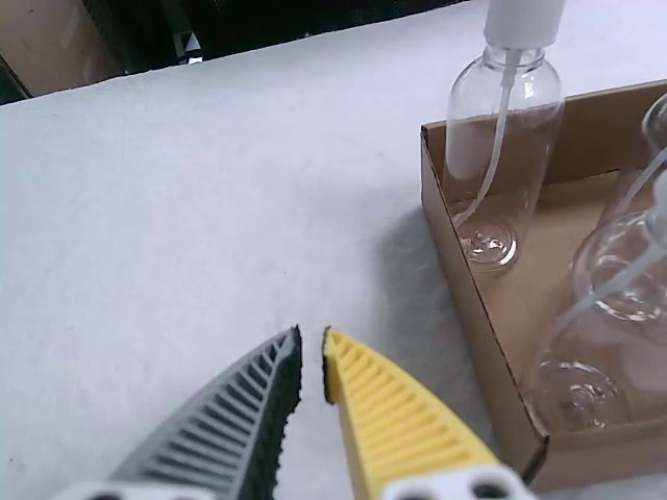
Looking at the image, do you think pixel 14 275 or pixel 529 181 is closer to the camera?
pixel 529 181

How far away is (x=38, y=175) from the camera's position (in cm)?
33.8

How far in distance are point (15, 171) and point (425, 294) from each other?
313mm

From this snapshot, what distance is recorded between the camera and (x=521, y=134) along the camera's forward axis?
17.2cm

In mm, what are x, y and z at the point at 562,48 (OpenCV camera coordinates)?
(155, -139, 322)

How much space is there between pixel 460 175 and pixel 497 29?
0.190ft

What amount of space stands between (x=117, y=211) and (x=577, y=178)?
271 millimetres

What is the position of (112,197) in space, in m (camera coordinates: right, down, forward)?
(-0.145, -0.036, 0.308)

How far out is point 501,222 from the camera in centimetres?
20.8

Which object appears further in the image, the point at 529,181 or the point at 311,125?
the point at 311,125

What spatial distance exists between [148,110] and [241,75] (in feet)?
0.253

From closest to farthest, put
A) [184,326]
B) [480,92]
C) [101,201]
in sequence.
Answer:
1. [480,92]
2. [184,326]
3. [101,201]

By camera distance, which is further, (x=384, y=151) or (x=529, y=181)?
(x=384, y=151)

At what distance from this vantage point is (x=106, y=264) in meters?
0.271

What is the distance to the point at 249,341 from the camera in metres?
0.223

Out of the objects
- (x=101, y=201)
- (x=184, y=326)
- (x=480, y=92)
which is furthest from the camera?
(x=101, y=201)

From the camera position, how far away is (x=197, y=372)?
0.219 metres

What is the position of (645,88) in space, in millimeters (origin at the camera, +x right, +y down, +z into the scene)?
(140, -74, 212)

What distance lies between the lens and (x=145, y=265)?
26.6 cm

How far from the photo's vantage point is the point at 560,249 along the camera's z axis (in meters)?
0.225

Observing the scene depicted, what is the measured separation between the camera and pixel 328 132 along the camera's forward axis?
0.312 metres

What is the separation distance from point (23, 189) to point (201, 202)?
0.142m

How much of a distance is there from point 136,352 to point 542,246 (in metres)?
0.204
